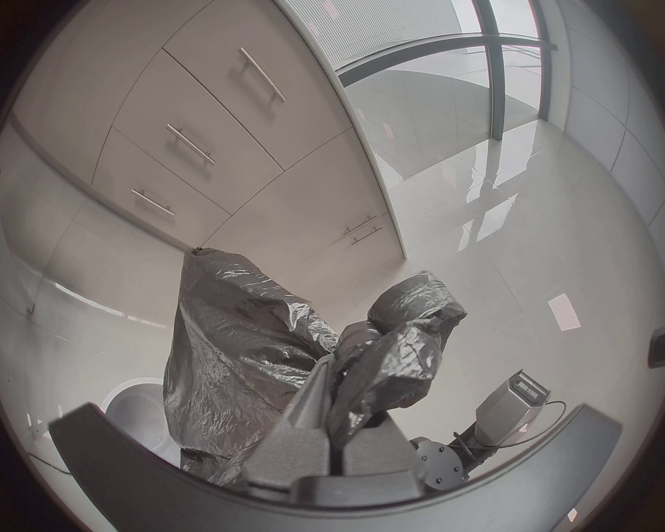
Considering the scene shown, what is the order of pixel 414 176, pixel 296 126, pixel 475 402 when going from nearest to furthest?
pixel 296 126, pixel 475 402, pixel 414 176

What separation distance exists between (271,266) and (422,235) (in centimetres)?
85.9

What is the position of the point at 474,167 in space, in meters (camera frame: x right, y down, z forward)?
(1.018, -0.711, 0.971)

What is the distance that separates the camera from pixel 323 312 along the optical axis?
44.57 inches

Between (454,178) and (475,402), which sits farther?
(454,178)

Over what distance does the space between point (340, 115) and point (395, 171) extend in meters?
0.941

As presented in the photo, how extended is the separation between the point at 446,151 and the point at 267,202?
1347mm

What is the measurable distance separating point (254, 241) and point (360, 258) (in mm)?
514

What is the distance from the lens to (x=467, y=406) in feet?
1.808

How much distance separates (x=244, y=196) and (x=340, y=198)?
0.992 feet

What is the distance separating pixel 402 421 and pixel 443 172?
1.559m

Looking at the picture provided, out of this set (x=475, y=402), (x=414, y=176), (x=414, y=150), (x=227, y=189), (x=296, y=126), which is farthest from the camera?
(x=414, y=176)

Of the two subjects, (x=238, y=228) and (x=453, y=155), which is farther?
(x=453, y=155)

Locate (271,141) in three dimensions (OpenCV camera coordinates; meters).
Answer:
(-0.148, -0.309, 0.374)

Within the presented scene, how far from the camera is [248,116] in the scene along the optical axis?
310mm

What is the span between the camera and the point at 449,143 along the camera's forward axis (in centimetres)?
99.9

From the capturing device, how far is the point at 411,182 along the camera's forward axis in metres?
1.194

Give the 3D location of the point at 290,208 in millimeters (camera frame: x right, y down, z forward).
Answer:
(-136, -189, 561)

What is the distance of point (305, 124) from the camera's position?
362 millimetres

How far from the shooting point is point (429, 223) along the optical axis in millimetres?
1004

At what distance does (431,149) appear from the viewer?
1026mm

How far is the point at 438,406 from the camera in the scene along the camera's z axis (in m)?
0.618

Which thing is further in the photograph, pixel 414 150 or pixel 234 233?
pixel 414 150
